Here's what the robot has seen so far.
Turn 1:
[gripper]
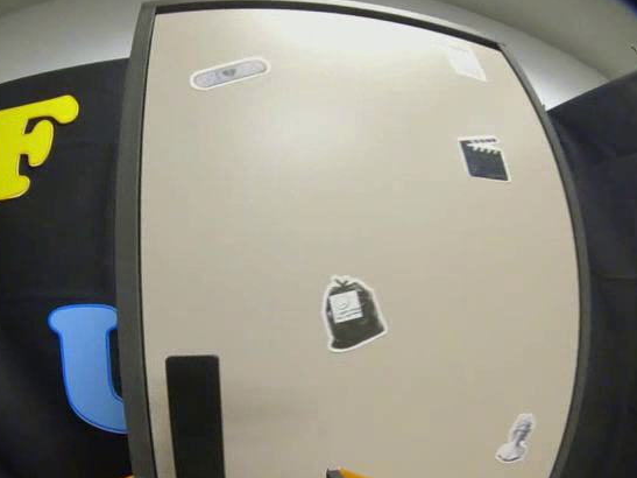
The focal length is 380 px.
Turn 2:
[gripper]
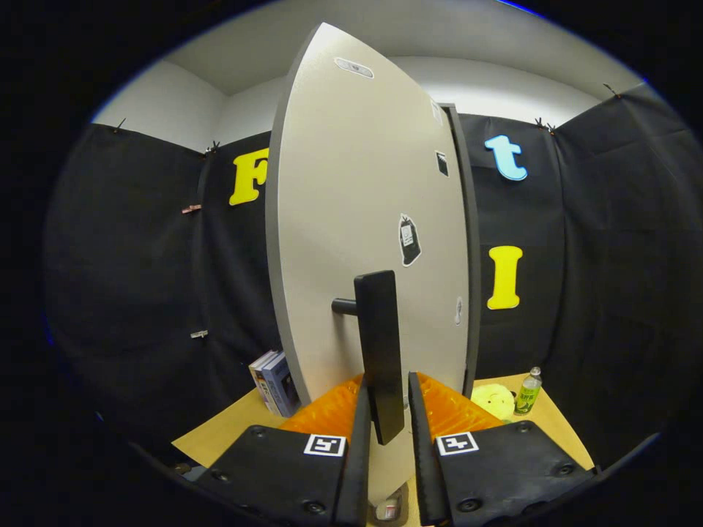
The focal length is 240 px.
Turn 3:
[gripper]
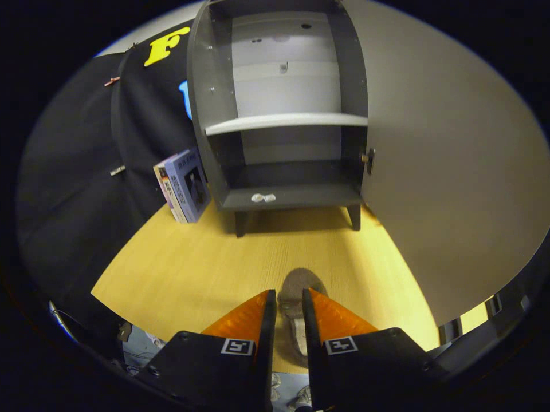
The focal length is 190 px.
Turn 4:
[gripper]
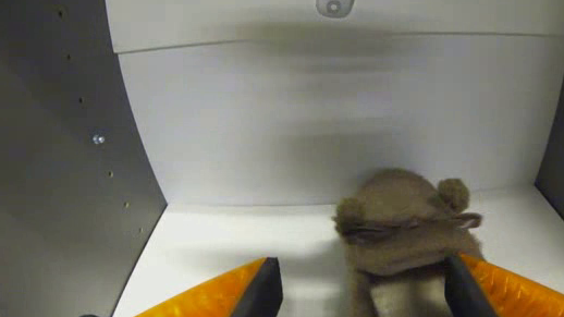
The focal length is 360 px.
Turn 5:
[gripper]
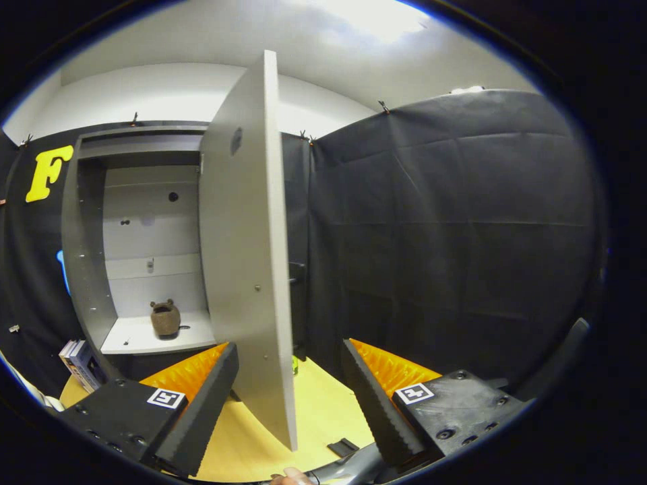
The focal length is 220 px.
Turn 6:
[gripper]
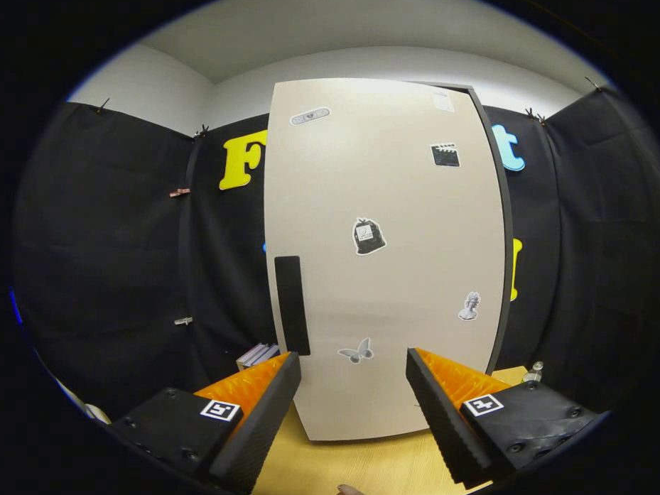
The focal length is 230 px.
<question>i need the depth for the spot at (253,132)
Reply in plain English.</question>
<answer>The spot at (253,132) is at a depth of 40.6in.</answer>
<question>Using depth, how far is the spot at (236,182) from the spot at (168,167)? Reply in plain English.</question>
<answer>The actual distance between the spot at (236,182) and the spot at (168,167) is close to 17.2in.</answer>
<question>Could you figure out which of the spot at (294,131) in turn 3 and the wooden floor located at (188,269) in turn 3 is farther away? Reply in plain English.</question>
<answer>Between the wooden floor located at (188,269) in turn 3 and the spot at (294,131) in turn 3, the one that lies farther from the camera is the spot at (294,131) in turn 3.</answer>
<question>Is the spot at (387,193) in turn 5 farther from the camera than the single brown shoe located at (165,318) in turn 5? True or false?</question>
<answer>true</answer>
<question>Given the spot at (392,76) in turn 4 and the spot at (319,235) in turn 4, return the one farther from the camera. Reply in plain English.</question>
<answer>Ranking the spot at (392,76) in turn 4 and the spot at (319,235) in turn 4 by depth, the farther comes out as the spot at (319,235) in turn 4.</answer>
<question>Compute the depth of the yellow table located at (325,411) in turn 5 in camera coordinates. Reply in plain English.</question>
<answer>The yellow table located at (325,411) in turn 5 appears at a camera distance of 20.4in.</answer>
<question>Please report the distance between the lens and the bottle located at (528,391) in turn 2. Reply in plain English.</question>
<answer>Along the camera's viewing axis, the bottle located at (528,391) in turn 2 is 17.8in out.</answer>
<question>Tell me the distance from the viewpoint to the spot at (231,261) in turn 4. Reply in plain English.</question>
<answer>In camera coordinates, the spot at (231,261) in turn 4 has a depth of 10.3in.</answer>
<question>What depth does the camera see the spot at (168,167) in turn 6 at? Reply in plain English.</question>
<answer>The z-distance from the camera to the spot at (168,167) in turn 6 is 37.4in.</answer>
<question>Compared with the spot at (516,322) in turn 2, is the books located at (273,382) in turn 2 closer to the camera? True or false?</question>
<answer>true</answer>
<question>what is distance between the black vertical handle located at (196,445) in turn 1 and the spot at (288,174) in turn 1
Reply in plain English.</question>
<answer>Straight-line distance, the black vertical handle located at (196,445) in turn 1 to the spot at (288,174) in turn 1: 8.5in.</answer>
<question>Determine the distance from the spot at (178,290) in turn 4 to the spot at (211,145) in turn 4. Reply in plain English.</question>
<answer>Between the spot at (178,290) in turn 4 and the spot at (211,145) in turn 4, the distance is 5.3in.</answer>
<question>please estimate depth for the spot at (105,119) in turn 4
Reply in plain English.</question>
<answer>The distance between the lens and the spot at (105,119) in turn 4 is 9.7in.</answer>
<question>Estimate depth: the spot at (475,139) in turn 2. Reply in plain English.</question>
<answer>The range from the camera to the spot at (475,139) in turn 2 is 32.9in.</answer>
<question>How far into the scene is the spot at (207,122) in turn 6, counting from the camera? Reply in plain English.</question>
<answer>Along the camera's viewing axis, the spot at (207,122) in turn 6 is 46.6in out.</answer>
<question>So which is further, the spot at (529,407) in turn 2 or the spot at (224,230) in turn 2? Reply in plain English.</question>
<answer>Comparing the spot at (529,407) in turn 2 with the spot at (224,230) in turn 2, the object at greater depth is the spot at (224,230) in turn 2.</answer>
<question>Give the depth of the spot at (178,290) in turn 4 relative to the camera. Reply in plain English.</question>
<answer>The depth at the spot at (178,290) in turn 4 is 9.5in.</answer>
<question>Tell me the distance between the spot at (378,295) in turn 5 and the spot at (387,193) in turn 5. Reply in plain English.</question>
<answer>Straight-line distance, the spot at (378,295) in turn 5 to the spot at (387,193) in turn 5: 20.8in.</answer>
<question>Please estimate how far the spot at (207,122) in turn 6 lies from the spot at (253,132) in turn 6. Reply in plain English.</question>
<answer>The distance separating the spot at (207,122) in turn 6 and the spot at (253,132) in turn 6 is roughly 21.0in.</answer>
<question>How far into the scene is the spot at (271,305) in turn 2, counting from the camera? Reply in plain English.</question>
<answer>The camera sees the spot at (271,305) in turn 2 at a depth of 40.5in.</answer>
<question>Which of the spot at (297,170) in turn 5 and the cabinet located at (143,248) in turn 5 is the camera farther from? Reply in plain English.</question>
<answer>Between the spot at (297,170) in turn 5 and the cabinet located at (143,248) in turn 5, the one lying at greater depth is the spot at (297,170) in turn 5.</answer>
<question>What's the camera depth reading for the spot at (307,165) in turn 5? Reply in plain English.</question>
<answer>From the lens, the spot at (307,165) in turn 5 is about 51.1in away.</answer>
